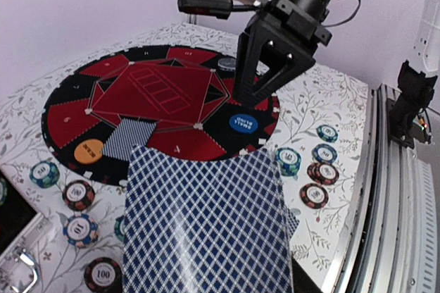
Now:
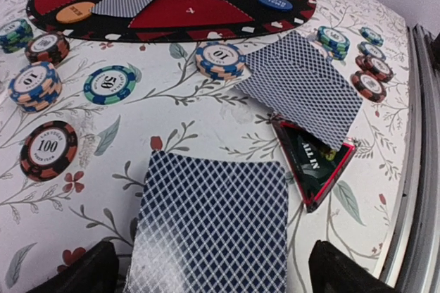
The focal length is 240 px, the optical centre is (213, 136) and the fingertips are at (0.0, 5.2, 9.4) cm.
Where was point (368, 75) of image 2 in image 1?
[315, 185]
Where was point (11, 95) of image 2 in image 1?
[68, 240]
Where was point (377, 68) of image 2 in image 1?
[324, 176]
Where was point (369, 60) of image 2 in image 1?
[317, 169]
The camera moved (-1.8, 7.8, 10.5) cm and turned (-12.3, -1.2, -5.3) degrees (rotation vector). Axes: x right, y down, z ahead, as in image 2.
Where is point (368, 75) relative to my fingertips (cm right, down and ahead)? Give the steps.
Same point in image 1: (315, 185)
Lens distortion: too large to triangulate
Depth by eye ≈ 20.7 cm
Right of the camera ≈ 16.0 cm
Down from the camera ≈ -6.3 cm
From the fingertips = (right, down, depth) - fingertips = (16.0, -6.3, 20.7) - (0.0, 5.2, 9.4) = (16.0, -11.5, 11.3) cm
If I closed now, would that point be between the fingertips? no
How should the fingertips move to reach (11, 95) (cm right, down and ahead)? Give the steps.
Same point in image 1: (68, 240)
Lens distortion: too large to triangulate
Depth by eye ≈ 12.3 cm
Right of the camera ≈ -13.8 cm
Down from the camera ≈ -2.8 cm
From the fingertips = (right, down, depth) - fingertips = (-13.8, -2.8, 12.3) - (0.0, 5.2, 9.4) = (-13.8, -8.0, 2.9) cm
If I closed now, would that point be between the fingertips? no
